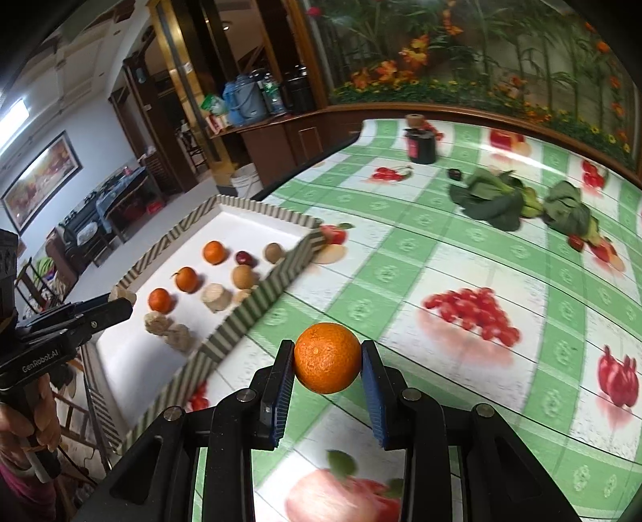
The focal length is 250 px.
Were the photo reflected across its vertical midline, where would the dark jar end up, right or left? Answer in JSON.
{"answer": "left"}
If an editor dragged the two together until they overlapped, respecting occlusion by depth, which of the dark jar or the orange at (327, 357) would get covered? Answer in JSON.
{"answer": "the dark jar"}
Once the photo is flipped top to bottom, which side of the frame holds the dark jar, right or left? Answer in JSON.
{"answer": "right"}
Advising a photographer using on-camera flash on two matching objects: which risks being underexposed, the orange at (327, 357) or the dark jar? Answer in JSON.
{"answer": "the dark jar"}
